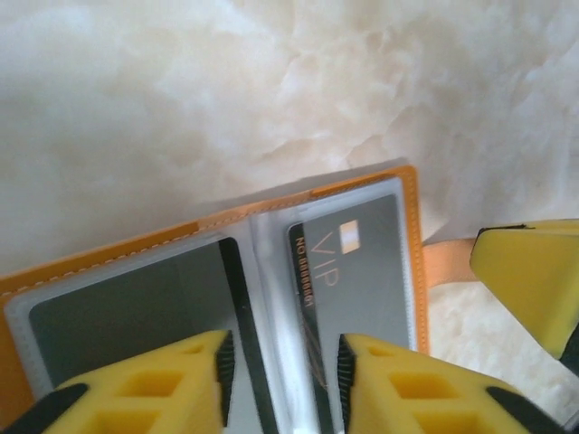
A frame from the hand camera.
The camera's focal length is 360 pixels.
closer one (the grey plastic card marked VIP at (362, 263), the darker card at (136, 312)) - the darker card
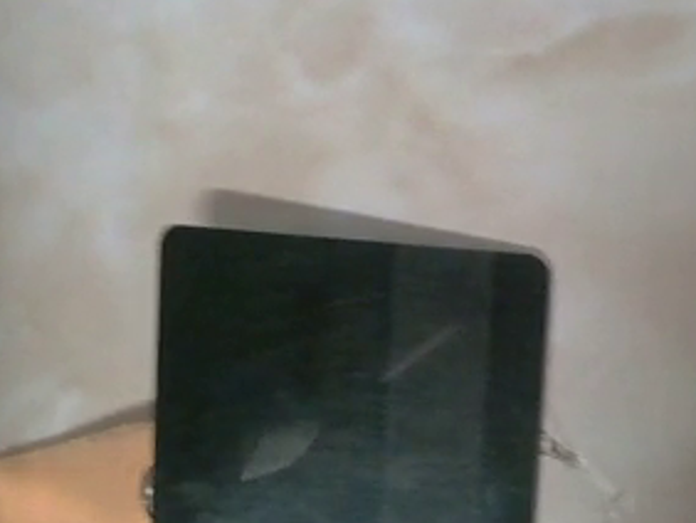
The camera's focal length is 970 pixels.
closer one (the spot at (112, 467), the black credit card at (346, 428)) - the black credit card at (346, 428)
